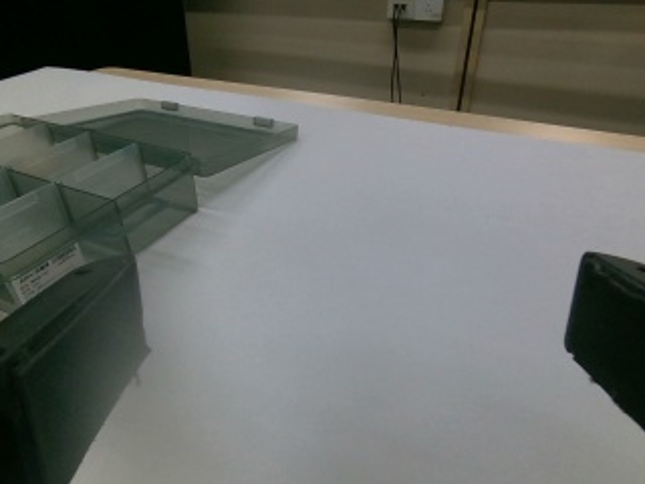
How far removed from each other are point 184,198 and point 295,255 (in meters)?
0.085

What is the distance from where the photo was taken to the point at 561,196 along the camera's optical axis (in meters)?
0.309

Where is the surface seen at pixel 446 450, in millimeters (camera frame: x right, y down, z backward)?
(46, 77, -162)

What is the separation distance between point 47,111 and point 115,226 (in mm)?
342

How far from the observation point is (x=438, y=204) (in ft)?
0.993

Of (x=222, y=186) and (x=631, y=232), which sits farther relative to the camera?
(x=222, y=186)

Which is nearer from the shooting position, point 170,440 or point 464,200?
point 170,440

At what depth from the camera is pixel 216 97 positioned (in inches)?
19.78

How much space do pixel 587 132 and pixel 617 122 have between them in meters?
1.138

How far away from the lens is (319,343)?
8.05 inches

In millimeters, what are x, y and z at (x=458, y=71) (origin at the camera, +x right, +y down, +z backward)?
(451, -565, -1456)

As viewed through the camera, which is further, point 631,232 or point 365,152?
point 365,152

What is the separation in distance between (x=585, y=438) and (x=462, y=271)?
101mm

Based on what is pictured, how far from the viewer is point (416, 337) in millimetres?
207

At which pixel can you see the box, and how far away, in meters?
(39, 214), 0.241 meters

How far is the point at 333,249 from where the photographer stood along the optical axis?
0.867 ft

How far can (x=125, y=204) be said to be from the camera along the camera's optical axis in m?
0.239

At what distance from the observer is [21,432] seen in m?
0.057
